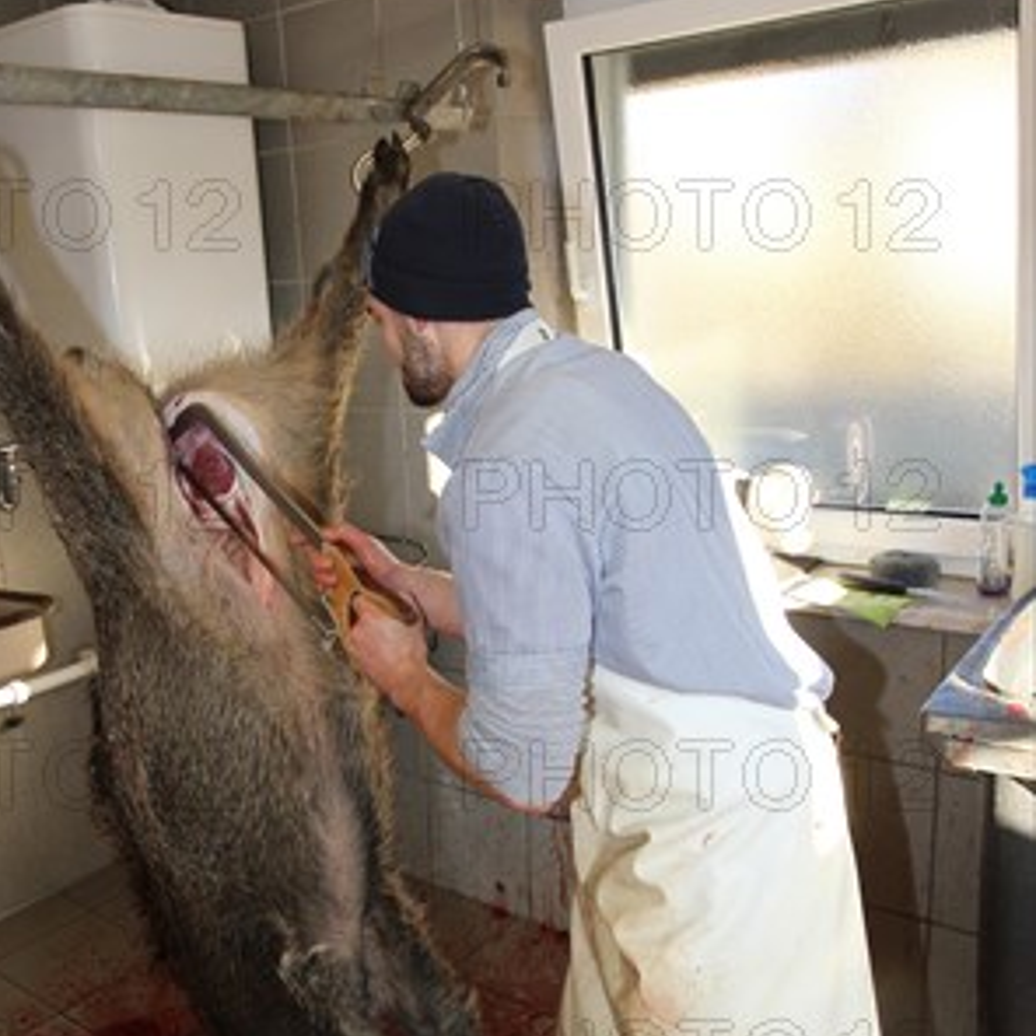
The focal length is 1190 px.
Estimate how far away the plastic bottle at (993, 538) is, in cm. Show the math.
Edges: (998, 479), (995, 597)
Real size ~ 21.3 cm
Size in pixels = sqrt((998 - 995)**2 + (597 - 479)**2) = 118 px
Depth = focal length * real size / size in pixels = 1190 * 21.3 / 118 = 214.8 cm
